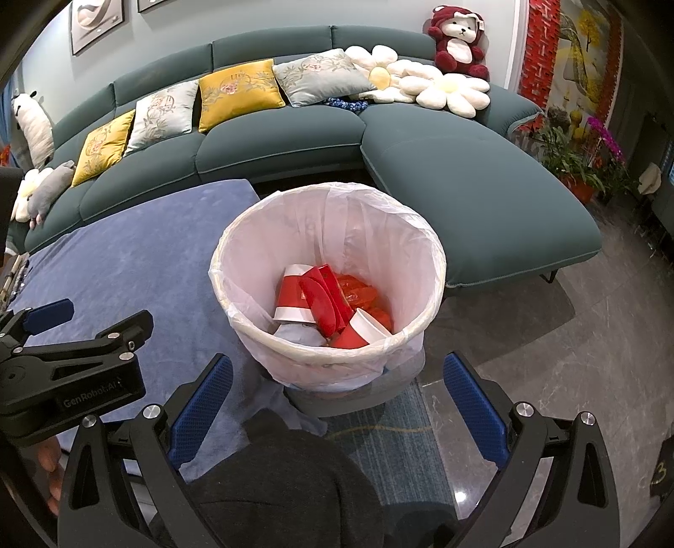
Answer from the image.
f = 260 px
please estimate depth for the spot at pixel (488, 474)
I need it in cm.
approximately 49.9 centimeters

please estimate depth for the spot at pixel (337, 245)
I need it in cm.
approximately 40.8 centimeters

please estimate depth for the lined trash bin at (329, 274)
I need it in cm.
approximately 36.6 centimeters

